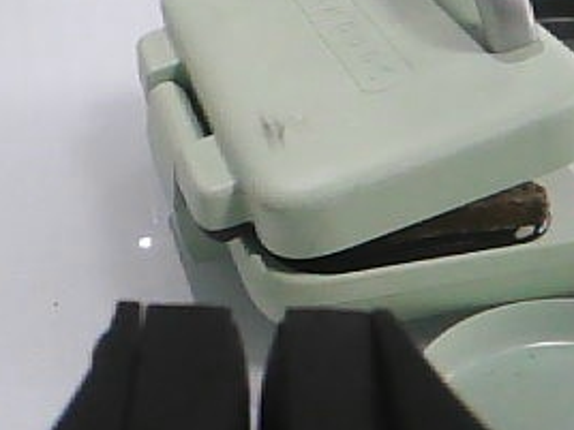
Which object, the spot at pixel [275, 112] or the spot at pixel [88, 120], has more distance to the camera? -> the spot at pixel [88, 120]
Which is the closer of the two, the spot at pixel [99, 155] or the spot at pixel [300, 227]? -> the spot at pixel [300, 227]
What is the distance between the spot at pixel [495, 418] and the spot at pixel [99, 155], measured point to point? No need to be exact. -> around 305 mm
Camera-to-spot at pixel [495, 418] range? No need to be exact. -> around 463 mm
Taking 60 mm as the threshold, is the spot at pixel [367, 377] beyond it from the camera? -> yes
